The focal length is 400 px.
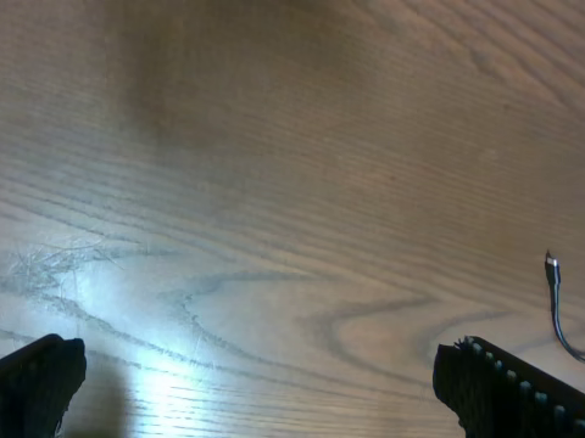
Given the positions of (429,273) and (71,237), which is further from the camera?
(429,273)

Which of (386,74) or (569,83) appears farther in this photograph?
(569,83)

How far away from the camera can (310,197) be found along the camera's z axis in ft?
0.930

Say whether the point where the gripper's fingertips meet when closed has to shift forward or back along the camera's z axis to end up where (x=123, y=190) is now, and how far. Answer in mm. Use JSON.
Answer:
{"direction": "forward", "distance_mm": 147}

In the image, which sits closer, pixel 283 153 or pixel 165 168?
pixel 165 168

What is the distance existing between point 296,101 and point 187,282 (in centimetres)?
14.4

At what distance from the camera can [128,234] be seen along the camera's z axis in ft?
0.812

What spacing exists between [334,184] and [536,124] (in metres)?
0.183

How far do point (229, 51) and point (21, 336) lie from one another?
22.4 cm

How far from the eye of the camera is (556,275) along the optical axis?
1.238 ft

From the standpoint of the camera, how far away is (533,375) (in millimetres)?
75

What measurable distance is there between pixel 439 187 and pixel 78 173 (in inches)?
10.18

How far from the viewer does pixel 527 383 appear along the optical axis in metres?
0.074

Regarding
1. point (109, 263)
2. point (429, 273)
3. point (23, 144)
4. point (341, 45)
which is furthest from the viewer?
point (429, 273)

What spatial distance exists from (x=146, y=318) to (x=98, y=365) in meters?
0.046

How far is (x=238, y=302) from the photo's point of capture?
0.282 metres

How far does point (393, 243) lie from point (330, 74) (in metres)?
0.135

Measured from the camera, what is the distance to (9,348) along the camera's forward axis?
0.778 ft

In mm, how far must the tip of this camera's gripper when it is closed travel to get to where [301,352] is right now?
223

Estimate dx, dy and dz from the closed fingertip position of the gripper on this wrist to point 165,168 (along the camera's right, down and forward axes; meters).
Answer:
(-0.073, -0.066, 0.152)

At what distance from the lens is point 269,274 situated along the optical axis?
0.935 ft

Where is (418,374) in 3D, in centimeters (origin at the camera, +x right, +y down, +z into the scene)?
(10.8, 13.4, 34.9)

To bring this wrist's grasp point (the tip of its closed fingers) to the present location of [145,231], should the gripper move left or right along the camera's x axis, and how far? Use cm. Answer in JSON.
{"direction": "left", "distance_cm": 8.8}

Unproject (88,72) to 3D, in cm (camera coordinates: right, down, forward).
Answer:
(-11.9, -8.6, 22.2)

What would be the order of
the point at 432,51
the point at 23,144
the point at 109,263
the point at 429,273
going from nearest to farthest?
the point at 23,144, the point at 109,263, the point at 432,51, the point at 429,273

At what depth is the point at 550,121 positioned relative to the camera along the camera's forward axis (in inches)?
13.34

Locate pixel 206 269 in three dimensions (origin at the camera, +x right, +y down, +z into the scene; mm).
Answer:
(-59, 35, 269)
